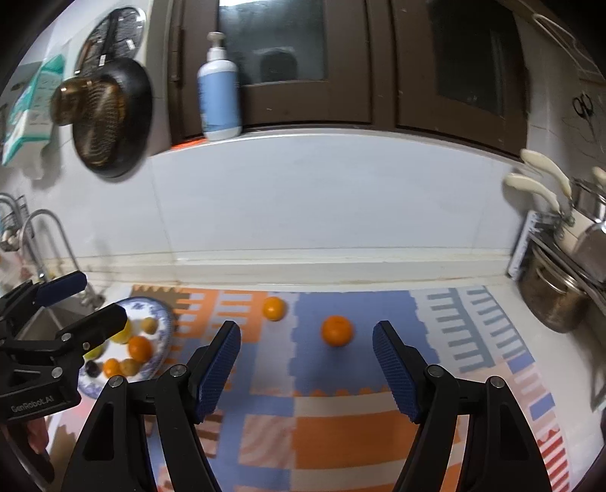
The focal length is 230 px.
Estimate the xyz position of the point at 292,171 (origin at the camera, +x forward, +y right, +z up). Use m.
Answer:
(0.321, -0.020, 0.129)

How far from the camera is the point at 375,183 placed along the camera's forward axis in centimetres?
32.8

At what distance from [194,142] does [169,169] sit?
0.200 ft

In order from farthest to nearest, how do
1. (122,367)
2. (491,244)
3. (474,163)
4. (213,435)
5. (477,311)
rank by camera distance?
1. (491,244)
2. (477,311)
3. (474,163)
4. (122,367)
5. (213,435)

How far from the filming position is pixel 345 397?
0.229 meters

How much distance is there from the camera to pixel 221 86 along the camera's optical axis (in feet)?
0.830

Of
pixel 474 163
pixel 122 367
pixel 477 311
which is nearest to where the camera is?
pixel 122 367

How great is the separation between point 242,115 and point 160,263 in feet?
1.045

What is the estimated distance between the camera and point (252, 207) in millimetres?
352

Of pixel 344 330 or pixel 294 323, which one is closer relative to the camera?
pixel 344 330

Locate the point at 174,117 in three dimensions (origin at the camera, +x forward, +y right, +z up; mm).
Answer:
(320, -242, 262)

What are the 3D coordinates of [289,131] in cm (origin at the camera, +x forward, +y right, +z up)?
(30.6, -2.5, 19.0)

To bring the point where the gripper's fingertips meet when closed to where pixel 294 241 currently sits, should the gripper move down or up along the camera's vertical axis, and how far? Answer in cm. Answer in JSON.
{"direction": "up", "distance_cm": 6.8}

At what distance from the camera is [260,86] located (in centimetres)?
30.4

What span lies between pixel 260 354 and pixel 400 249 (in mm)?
286

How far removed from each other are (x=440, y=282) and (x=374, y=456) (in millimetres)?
329

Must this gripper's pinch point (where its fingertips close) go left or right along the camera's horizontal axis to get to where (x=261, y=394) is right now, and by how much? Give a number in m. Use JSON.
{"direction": "left", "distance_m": 0.054}

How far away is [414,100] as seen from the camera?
301 mm

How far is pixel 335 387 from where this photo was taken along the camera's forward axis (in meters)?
0.241

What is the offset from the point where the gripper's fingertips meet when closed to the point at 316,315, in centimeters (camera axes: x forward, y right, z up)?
(21.4, 1.4, -4.5)

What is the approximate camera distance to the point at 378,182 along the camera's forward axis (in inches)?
12.86

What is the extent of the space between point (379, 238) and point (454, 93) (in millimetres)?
325

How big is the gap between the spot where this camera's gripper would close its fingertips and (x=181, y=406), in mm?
86

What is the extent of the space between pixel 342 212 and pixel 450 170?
0.646 feet

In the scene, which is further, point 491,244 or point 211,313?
point 491,244

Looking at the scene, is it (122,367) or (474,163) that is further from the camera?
(474,163)

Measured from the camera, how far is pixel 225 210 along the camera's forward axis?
354 millimetres
